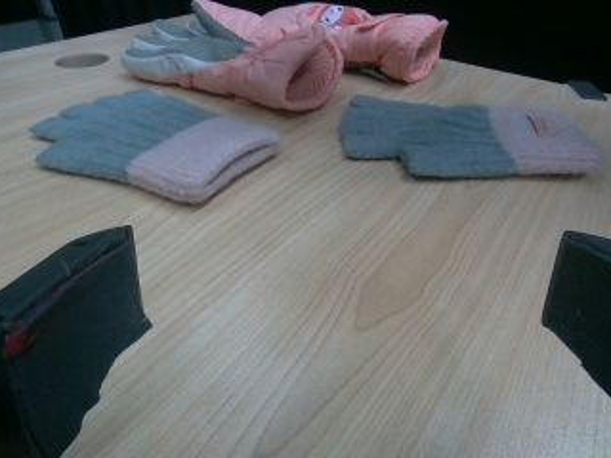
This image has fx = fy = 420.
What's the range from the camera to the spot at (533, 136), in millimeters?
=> approximately 267 millimeters
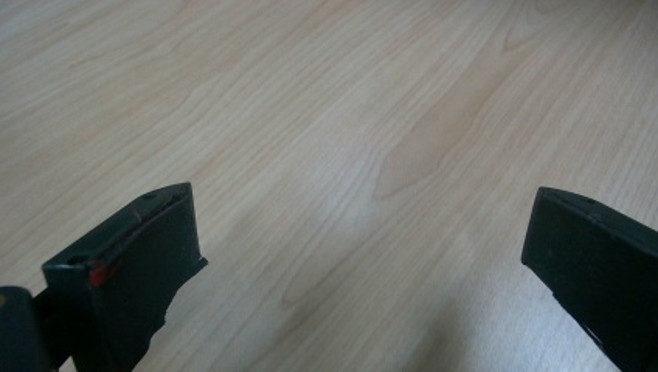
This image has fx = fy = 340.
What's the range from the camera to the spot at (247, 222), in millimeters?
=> approximately 151 millimeters
